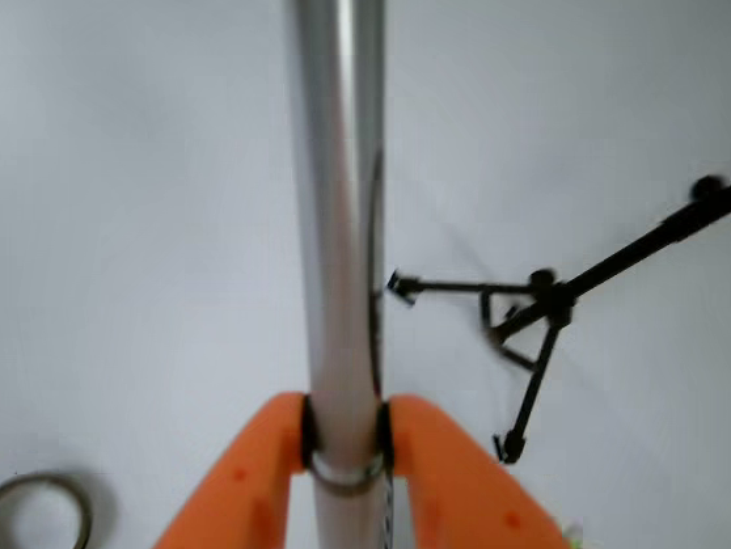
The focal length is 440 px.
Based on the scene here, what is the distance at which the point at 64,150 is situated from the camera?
28.8cm

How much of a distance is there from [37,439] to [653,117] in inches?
18.89

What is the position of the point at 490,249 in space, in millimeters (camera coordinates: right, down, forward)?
(136, -27, 485)

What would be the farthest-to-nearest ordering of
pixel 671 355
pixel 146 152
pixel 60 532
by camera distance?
pixel 671 355 > pixel 146 152 > pixel 60 532

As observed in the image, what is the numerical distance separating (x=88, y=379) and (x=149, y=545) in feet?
0.311

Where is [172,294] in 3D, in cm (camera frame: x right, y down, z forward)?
(-12.7, 1.3, 29.5)

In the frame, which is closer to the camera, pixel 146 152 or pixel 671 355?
pixel 146 152

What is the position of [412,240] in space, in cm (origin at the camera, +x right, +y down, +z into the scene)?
(4.8, -3.5, 46.0)

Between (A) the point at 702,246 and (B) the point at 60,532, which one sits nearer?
(B) the point at 60,532

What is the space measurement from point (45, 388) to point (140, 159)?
0.522 feet

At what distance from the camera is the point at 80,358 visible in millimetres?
251

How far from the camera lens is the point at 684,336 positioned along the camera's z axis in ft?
1.389

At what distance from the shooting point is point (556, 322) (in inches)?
14.23

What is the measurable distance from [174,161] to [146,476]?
20.7 cm

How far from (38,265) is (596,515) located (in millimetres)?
478

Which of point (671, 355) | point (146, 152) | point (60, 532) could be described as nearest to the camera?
point (60, 532)

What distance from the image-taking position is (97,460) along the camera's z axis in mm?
231

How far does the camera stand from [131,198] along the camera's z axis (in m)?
0.300

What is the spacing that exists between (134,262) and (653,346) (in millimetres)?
466

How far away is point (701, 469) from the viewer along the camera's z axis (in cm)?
46.0

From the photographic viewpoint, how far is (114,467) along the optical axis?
0.234 m

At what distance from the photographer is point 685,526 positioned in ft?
1.490

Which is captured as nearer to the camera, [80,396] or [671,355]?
[80,396]
